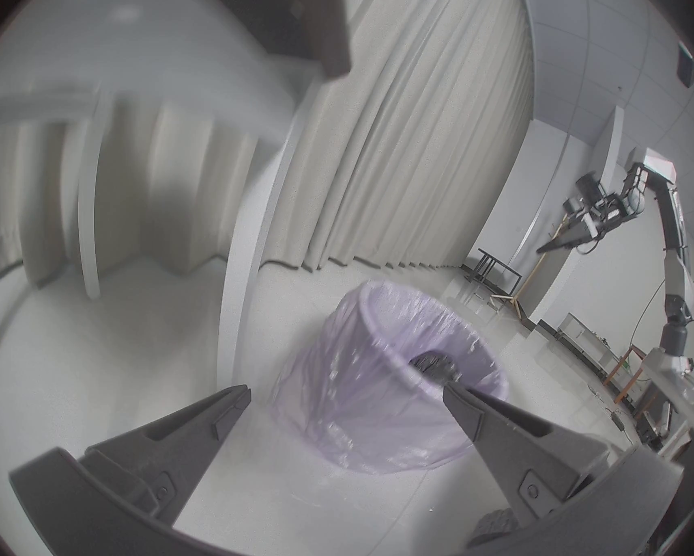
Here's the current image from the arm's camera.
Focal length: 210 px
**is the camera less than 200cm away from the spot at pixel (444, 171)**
yes

